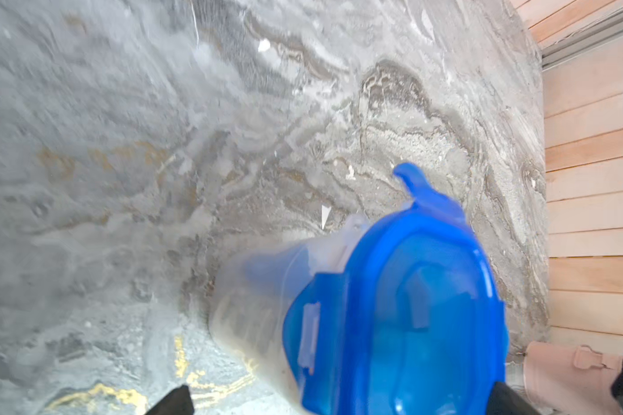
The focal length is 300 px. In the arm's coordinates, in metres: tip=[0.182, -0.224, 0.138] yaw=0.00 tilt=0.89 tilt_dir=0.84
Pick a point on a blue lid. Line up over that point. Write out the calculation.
Blue lid: at (397, 402)
Where the gripper would land: (337, 397)
Gap right in the picture ≈ 0.009 m
Gap up in the picture ≈ 0.002 m
Picture right, in the arm's axes = (cos(yaw), sin(yaw)) = (cos(0.00), sin(0.00)) = (1.000, 0.000)
Picture up, in the arm's axes = (-sin(yaw), cos(yaw)) = (0.000, 1.000)
Move = gap right × picture right + gap up × picture up = 0.009 × (1.000, 0.000) + 0.002 × (0.000, 1.000) = (0.009, 0.002) m
Target = tip + move = (0.182, -0.224) + (0.009, 0.002) = (0.191, -0.222) m
Length of the move = √(0.009² + 0.002²) = 0.009 m
Already lined up (within 0.02 m)? 0.009 < 0.02, so yes
